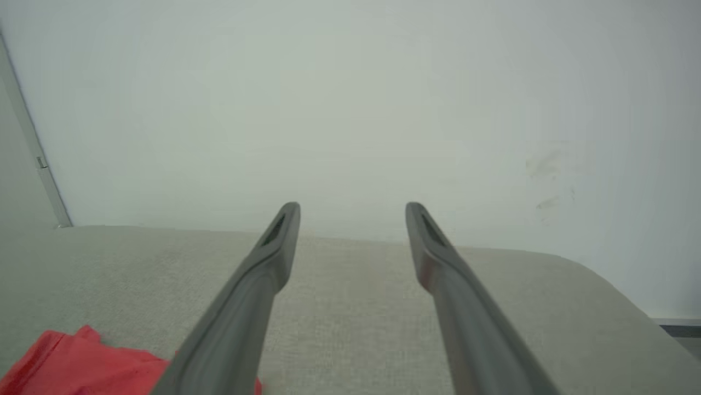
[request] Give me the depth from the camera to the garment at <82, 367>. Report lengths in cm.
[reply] around 21.5 centimeters
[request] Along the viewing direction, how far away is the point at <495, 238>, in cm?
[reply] around 64.4 centimeters
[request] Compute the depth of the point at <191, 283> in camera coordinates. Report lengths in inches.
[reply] around 14.4 inches
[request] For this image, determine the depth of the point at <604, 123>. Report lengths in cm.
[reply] around 52.5 centimeters
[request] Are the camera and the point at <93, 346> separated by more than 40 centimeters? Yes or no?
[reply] no
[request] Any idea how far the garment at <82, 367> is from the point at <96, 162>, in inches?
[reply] around 31.5 inches
